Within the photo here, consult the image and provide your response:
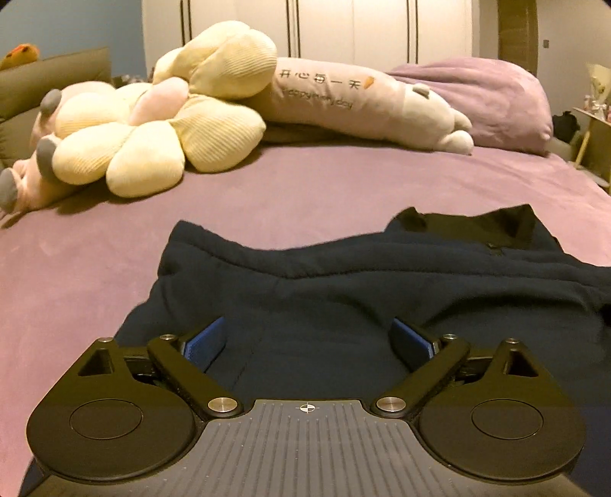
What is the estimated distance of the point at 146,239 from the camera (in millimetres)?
303

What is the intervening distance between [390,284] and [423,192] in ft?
0.834

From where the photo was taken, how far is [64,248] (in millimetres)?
298

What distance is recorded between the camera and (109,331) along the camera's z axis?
7.59 inches

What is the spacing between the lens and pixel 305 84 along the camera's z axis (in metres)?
0.474

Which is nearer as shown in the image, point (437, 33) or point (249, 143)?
point (249, 143)

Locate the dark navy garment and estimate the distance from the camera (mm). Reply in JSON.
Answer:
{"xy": [343, 290], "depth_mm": 149}

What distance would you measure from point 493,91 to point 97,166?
870 mm

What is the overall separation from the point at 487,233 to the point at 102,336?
349mm

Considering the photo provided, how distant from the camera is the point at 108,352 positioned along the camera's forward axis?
77 millimetres

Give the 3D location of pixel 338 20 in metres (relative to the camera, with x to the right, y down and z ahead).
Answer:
(0.225, -1.531, 1.415)

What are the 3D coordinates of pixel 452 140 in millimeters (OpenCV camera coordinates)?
(288, -220, 475)

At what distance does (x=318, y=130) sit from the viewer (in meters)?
0.550

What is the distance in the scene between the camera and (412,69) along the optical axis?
2.019ft

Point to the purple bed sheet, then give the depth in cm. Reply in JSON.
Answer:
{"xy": [95, 267], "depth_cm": 26.3}

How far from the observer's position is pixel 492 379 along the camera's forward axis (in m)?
0.062

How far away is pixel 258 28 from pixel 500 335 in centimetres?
213.9

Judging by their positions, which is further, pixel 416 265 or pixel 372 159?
pixel 372 159

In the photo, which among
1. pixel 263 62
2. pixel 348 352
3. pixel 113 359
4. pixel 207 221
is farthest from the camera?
pixel 263 62
